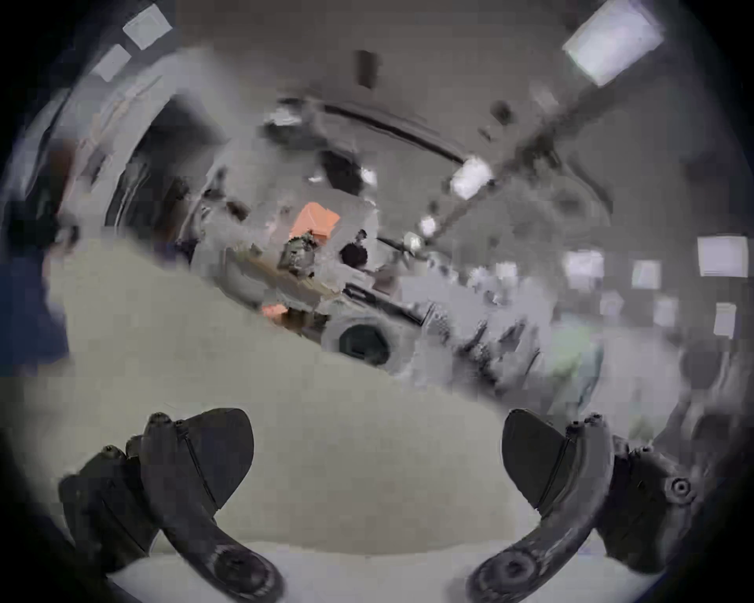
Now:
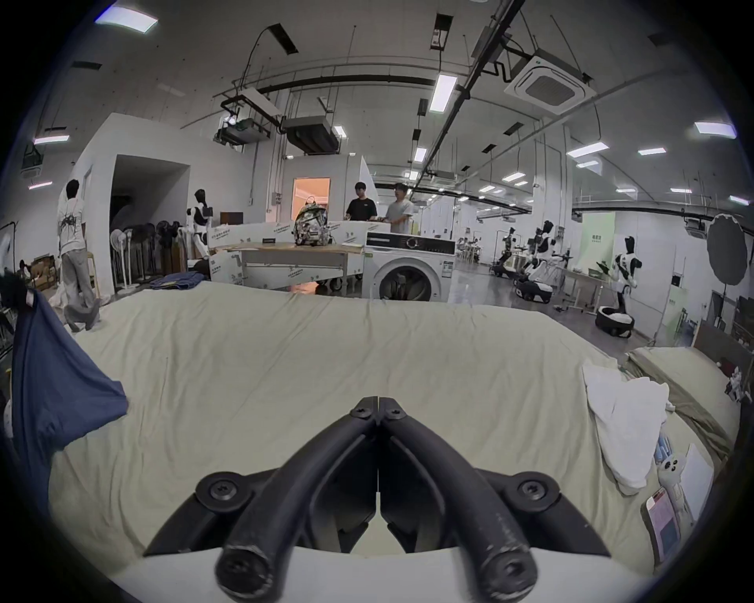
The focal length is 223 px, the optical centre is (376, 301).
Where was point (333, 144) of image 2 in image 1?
[356, 185]
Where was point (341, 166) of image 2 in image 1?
[353, 208]
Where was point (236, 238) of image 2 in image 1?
[230, 234]
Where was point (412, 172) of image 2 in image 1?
[416, 238]
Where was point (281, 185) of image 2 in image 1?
[293, 202]
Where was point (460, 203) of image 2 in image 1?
[449, 281]
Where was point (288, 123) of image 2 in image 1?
[325, 148]
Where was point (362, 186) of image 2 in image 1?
[363, 234]
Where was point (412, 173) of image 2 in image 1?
[416, 239]
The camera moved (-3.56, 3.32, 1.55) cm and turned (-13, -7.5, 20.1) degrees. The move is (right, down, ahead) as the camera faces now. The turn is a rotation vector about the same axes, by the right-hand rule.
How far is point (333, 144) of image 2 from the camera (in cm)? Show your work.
Match in image 1: (356, 185)
Lens distortion: too large to triangulate
Estimated depth ≈ 498.5 cm
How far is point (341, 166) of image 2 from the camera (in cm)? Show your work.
Match in image 1: (353, 208)
Lens distortion: too large to triangulate
Estimated depth ≈ 550.2 cm
